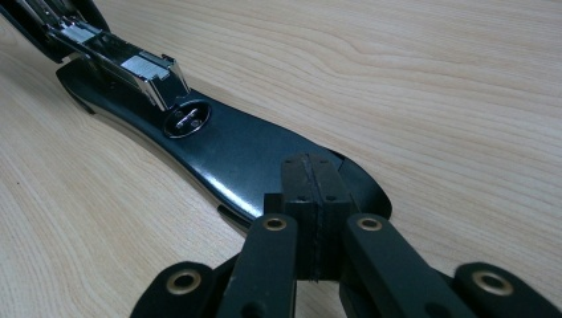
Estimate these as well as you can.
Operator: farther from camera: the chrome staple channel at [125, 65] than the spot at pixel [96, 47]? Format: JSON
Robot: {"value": false}
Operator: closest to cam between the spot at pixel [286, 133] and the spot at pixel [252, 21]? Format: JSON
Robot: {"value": "spot at pixel [286, 133]"}
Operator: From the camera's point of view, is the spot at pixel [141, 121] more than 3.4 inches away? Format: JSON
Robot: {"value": true}
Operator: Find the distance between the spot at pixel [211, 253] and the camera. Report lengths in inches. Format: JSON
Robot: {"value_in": 4.8}
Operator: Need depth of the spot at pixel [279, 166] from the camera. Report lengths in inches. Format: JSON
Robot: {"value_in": 4.8}
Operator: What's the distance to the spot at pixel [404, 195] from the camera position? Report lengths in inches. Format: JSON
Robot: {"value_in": 4.9}
